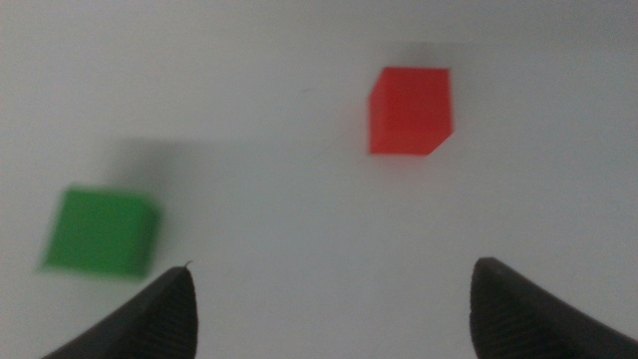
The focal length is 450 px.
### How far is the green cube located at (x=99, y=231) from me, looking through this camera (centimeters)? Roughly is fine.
28 centimeters.

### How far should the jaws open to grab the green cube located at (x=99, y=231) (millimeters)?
65 millimeters.

